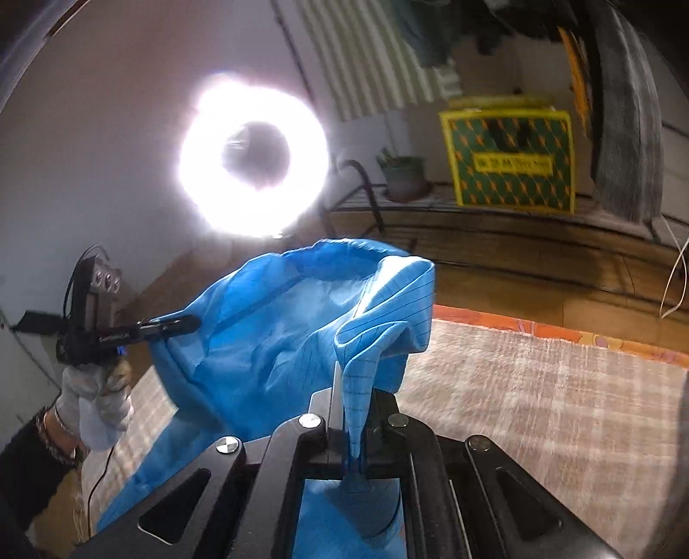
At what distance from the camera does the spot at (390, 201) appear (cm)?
87.3 cm.
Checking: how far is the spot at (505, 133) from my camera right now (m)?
0.461 m.
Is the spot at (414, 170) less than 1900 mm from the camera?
Yes.
